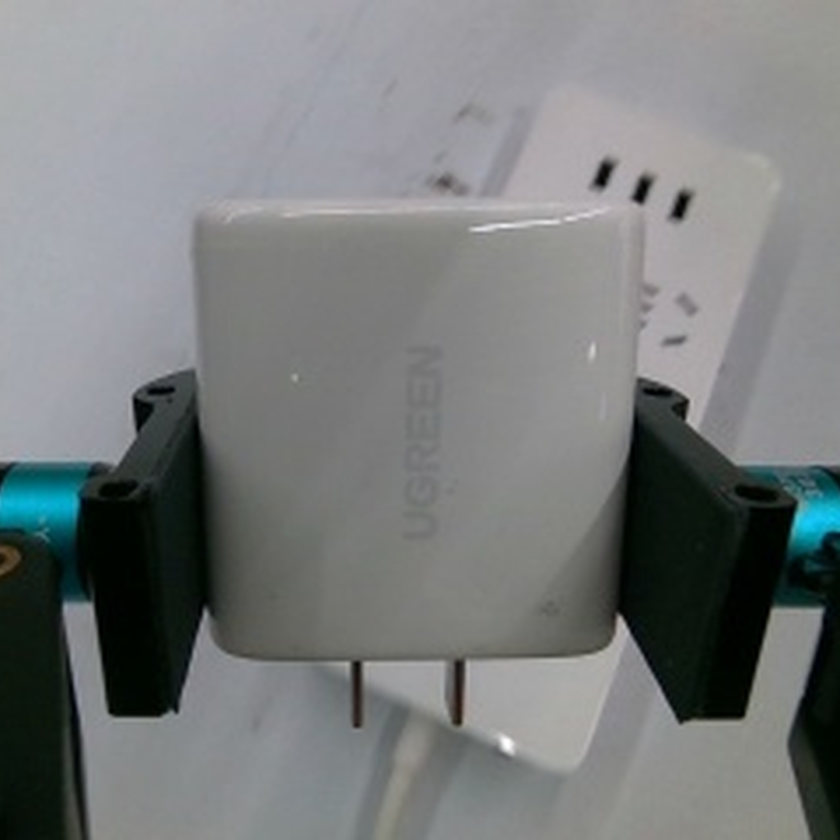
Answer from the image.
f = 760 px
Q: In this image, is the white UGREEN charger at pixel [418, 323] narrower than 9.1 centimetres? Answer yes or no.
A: Yes
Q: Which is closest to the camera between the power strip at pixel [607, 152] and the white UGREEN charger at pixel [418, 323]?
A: The white UGREEN charger
